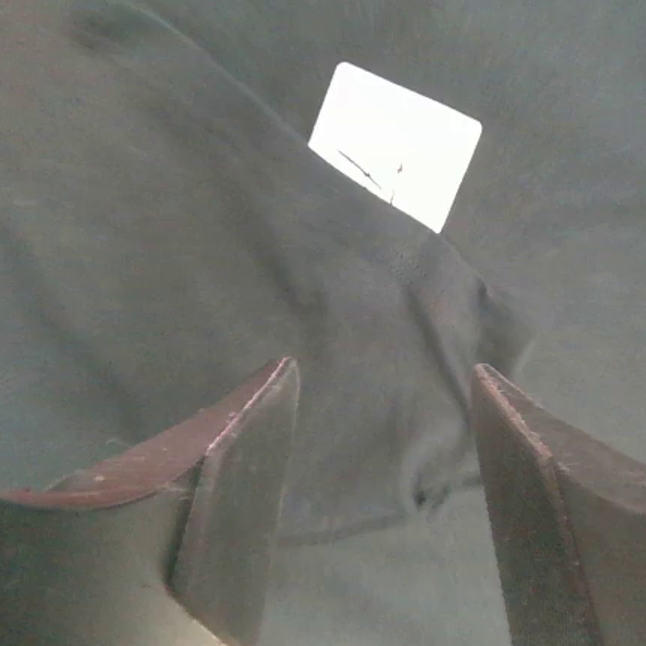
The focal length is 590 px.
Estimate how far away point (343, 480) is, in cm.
21.2
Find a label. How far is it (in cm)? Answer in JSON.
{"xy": [388, 136], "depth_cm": 18.7}
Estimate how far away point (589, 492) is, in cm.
7.0
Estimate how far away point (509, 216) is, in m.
0.20
